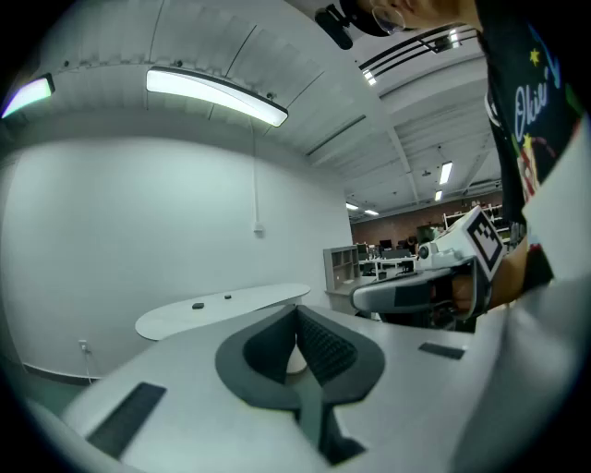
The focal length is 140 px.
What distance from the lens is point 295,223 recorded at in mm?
1766

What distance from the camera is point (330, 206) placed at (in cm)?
234.8

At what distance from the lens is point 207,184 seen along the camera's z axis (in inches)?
44.72

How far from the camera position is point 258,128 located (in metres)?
1.508

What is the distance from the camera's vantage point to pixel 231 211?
126.1 cm

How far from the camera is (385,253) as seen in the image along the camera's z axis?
3929 millimetres

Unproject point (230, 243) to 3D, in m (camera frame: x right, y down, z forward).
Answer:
(-0.617, 0.062, 1.215)

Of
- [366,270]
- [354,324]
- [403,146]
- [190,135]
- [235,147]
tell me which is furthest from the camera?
[366,270]

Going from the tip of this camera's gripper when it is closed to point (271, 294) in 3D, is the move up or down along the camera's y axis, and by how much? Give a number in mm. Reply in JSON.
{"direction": "down", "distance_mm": 394}

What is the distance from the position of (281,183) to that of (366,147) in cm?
168.9

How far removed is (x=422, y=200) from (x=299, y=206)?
18.643 ft

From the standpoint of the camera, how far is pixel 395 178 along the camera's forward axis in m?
3.081

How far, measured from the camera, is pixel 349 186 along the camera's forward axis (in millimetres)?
3566

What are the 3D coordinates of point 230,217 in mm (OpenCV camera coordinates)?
(-637, -185, 1249)

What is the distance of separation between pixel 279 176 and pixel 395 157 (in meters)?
2.437

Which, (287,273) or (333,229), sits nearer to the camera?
(287,273)

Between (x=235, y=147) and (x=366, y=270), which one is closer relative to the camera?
(x=235, y=147)

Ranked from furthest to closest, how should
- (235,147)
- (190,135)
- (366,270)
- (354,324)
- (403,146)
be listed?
(366,270) > (403,146) > (235,147) > (190,135) > (354,324)

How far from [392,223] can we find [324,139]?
477.0 cm

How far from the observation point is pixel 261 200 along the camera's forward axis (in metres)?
1.494

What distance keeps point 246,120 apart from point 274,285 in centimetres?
194.0

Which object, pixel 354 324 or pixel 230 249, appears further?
pixel 230 249

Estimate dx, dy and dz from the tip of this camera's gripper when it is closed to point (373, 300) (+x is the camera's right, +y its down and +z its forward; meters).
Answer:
(0.069, 0.011, 0.011)

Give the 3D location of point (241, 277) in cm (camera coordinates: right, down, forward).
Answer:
(-52.2, 38.6, 123.0)

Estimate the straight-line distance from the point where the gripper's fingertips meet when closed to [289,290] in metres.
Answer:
1.043

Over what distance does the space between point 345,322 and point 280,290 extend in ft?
3.649

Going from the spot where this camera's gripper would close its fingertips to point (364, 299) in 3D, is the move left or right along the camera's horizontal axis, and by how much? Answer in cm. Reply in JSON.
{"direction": "right", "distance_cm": 6.1}
